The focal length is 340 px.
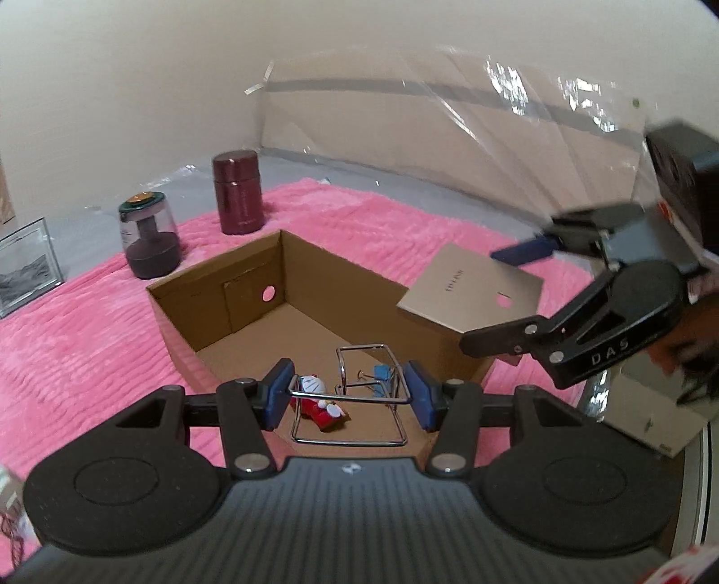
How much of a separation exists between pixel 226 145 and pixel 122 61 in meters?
0.675

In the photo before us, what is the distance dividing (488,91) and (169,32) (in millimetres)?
1276

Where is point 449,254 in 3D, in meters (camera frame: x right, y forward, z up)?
(0.075, 0.247, 0.023)

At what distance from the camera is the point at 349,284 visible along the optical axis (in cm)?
42.4

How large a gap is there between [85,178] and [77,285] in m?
0.731

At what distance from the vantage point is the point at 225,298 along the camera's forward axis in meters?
0.434

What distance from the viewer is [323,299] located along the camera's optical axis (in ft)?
1.558

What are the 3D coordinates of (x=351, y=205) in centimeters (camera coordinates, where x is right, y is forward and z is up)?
(0.2, 87.9, 21.3)

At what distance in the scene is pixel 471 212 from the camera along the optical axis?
0.921 meters

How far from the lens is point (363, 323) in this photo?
43.6cm

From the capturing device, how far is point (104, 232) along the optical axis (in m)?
0.806

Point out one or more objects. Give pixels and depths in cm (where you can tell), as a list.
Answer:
- open cardboard box (252,274): 45.8 cm
- blue binder clip (382,375)
- bent wire stand (360,398)
- plastic-wrapped headboard (450,135): 97.6 cm
- maroon flask (238,198): 72.5 cm

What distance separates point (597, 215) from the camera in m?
0.197

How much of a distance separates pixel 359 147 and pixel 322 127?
21.2cm

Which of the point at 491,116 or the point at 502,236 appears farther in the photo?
the point at 491,116

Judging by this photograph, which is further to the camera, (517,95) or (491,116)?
(491,116)

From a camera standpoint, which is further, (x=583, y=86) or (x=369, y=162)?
(x=369, y=162)

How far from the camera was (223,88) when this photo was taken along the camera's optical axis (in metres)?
1.278
